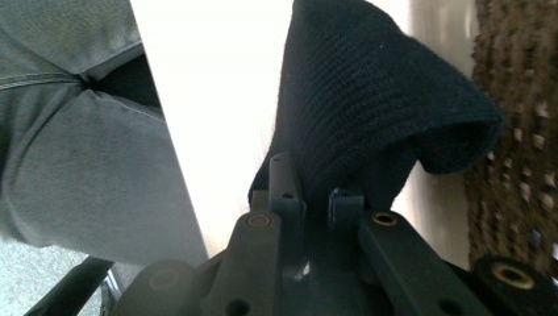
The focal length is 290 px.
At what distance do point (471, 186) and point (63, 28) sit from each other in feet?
1.224

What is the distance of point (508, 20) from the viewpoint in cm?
11.4

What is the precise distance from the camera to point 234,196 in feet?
0.616

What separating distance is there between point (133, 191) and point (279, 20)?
228 millimetres

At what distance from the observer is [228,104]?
172 mm

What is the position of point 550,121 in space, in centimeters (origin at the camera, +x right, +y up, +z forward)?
(9.4, 1.2, 9.9)

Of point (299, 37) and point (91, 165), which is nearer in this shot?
point (299, 37)

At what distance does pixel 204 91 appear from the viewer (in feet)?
0.563

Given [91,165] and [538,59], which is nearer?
[538,59]

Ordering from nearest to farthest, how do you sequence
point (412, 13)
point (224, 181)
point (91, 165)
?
point (412, 13)
point (224, 181)
point (91, 165)

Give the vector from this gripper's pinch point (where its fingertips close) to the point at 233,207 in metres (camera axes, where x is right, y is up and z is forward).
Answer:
(-0.039, -0.026, 0.078)

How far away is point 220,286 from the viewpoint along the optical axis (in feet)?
0.175

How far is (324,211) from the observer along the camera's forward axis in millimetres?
87

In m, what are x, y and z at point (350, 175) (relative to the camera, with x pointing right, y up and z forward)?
(0.023, -0.006, 0.089)

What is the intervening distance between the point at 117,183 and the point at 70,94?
0.420ft

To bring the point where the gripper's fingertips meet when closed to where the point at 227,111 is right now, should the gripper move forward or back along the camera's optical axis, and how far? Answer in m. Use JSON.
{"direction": "forward", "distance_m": 0.060}

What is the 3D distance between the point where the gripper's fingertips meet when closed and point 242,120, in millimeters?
74

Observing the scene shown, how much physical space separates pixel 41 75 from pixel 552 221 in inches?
16.50

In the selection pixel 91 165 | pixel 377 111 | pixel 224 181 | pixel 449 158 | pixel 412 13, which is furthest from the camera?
pixel 91 165

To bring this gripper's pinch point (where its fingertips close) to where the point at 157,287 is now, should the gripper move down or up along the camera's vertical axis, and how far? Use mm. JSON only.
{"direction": "down", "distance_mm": 19}

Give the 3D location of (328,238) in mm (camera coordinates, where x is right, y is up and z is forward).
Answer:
(14, -24, 83)

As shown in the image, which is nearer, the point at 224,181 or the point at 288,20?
the point at 288,20

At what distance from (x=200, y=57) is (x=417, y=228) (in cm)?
16.4

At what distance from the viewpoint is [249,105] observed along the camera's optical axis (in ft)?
0.557

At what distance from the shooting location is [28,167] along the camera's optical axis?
291mm

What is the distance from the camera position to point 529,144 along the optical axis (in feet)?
0.358

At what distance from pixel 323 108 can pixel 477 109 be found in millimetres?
44
